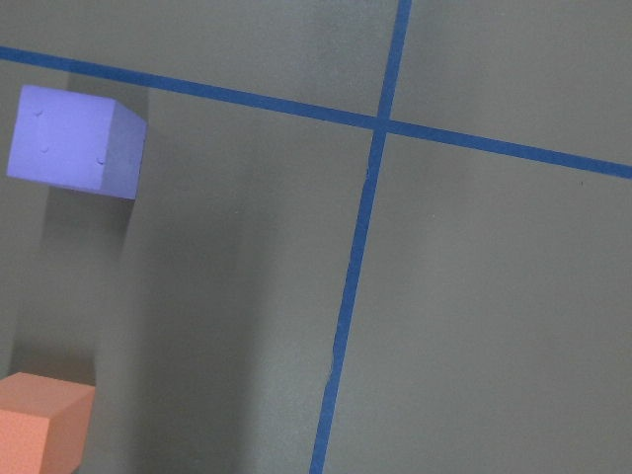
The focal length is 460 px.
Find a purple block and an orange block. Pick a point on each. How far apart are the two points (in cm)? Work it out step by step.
Purple block: pixel (74, 137), depth ~ 29.3 cm
Orange block: pixel (39, 424), depth ~ 28.9 cm
Gap in the image plane ~ 18.5 cm
Depth gap = 29.3 - 28.9 = 0.4 cm
Distance = sqrt(gap in the image plane**2 + depth gap**2) = sqrt(18.5**2 + 0.4**2) = 18.5 cm
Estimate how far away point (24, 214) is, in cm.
35.2
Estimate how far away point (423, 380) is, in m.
0.360
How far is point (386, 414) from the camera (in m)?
0.359
